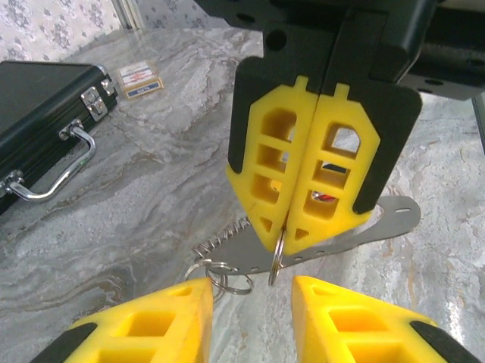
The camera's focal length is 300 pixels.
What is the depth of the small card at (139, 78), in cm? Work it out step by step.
Actual size ~ 5.5 cm
Edges: (121, 84), (155, 73)
Apparent size = sqrt((155 - 121)**2 + (84 - 73)**2) = 36 px
Depth = focal length * actual size / apparent size = 300 * 5.5 / 36 = 45.8 cm
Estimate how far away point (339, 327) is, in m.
0.07
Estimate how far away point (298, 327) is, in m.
0.08
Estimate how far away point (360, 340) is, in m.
0.06
